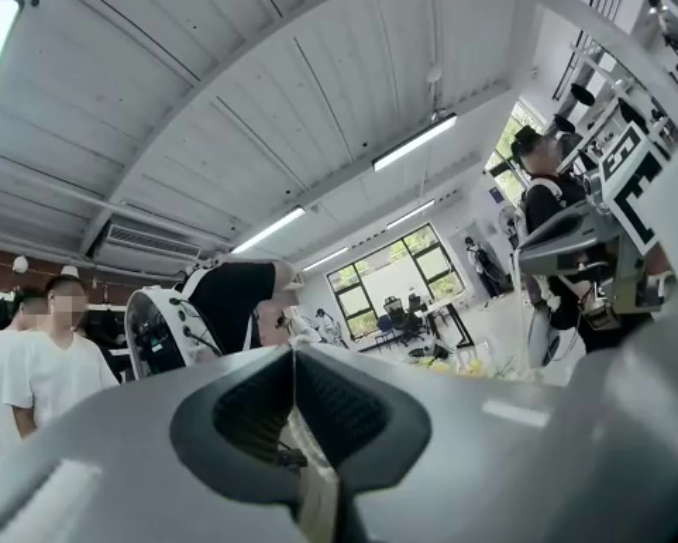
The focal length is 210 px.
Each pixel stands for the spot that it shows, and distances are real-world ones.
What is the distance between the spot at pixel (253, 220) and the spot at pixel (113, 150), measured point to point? They're about 2.07m apart.
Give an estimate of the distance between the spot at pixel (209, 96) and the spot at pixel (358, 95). 1.43m
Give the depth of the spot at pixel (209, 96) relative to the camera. It's 0.93m away.
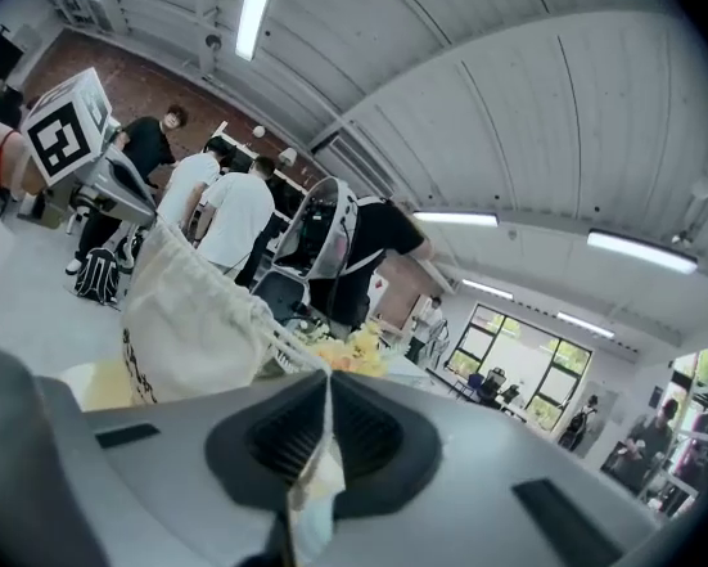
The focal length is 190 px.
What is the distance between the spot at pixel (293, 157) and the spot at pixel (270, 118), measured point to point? They're about 0.91m apart.
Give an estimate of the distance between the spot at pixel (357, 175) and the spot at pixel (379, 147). 0.54m
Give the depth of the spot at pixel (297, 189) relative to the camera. It's 2.25m away.
